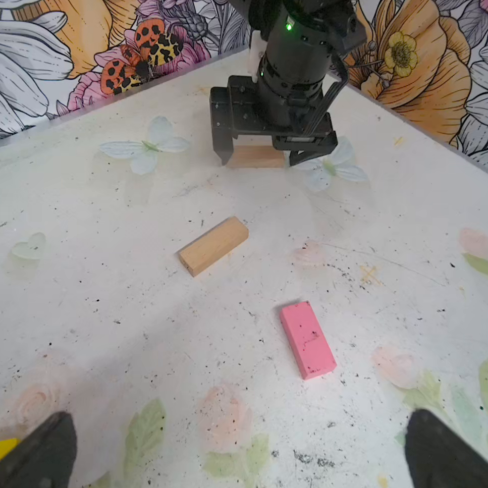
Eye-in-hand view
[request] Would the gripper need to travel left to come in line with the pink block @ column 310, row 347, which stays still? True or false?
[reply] False
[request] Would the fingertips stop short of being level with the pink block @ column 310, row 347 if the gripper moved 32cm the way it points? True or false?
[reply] False
